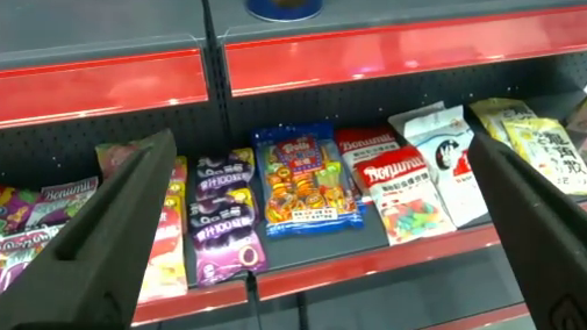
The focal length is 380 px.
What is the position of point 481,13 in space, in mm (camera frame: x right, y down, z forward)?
(156, -126, 311)

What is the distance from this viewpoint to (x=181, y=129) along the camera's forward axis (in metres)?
0.738

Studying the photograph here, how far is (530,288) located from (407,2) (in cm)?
29.0

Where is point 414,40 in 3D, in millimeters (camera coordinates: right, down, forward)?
(99, -102, 307)

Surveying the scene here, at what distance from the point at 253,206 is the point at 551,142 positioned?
0.637 meters

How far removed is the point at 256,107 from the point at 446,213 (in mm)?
406

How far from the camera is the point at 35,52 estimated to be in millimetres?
270

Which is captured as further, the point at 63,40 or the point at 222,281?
the point at 222,281

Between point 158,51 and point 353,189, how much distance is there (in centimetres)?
48.7

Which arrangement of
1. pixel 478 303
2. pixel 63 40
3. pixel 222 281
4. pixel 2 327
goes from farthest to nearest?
1. pixel 478 303
2. pixel 222 281
3. pixel 63 40
4. pixel 2 327

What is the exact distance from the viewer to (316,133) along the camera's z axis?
0.767 meters

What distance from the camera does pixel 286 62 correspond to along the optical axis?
29.3cm

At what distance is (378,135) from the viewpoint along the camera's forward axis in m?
0.772

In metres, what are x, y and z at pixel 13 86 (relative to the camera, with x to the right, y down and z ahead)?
(-0.198, -0.056, 0.269)

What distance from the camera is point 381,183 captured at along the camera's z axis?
2.250 ft

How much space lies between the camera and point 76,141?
739mm

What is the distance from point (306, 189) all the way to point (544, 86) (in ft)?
2.163

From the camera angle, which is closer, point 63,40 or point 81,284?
point 81,284

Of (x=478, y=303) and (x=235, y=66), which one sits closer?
(x=235, y=66)

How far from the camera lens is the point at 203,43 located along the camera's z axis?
28.5cm

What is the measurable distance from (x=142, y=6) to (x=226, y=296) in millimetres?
451

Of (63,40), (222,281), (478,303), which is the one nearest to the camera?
(63,40)

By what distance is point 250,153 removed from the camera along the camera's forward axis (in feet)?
2.445
